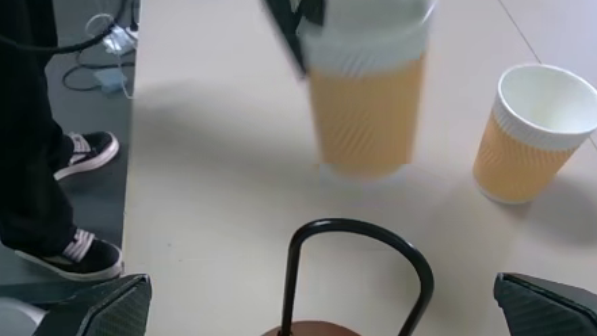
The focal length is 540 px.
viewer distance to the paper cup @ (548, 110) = 39.1cm
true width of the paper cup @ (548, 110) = 6.4cm
